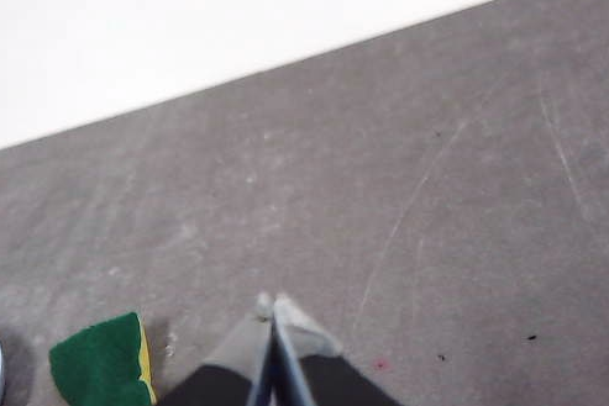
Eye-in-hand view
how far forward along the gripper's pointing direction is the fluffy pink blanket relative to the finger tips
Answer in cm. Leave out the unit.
not in view
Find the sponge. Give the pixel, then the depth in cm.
(105, 367), 37.4 cm
